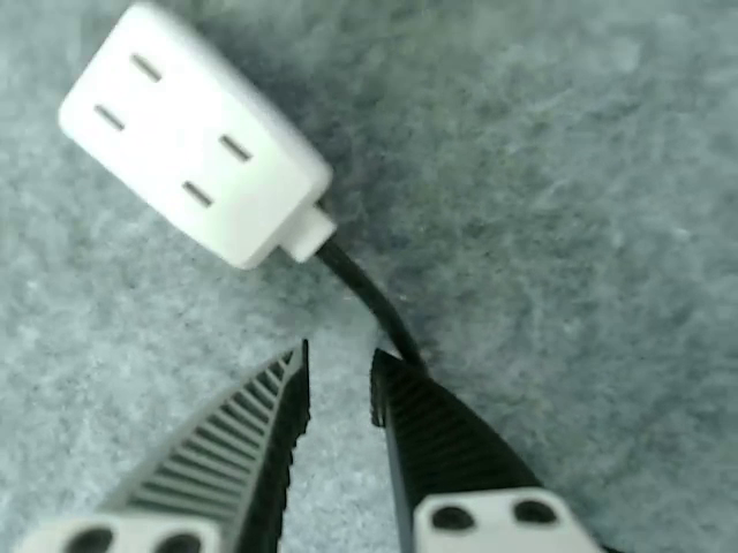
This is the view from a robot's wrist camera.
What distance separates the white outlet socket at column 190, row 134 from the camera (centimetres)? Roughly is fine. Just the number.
9
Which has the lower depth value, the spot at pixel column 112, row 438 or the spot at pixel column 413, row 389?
spot at pixel column 413, row 389
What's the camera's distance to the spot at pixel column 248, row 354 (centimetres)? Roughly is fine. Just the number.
12
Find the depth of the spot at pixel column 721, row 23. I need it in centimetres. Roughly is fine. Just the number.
10
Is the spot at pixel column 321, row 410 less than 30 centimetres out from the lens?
yes
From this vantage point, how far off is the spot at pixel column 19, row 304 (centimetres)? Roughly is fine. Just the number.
12
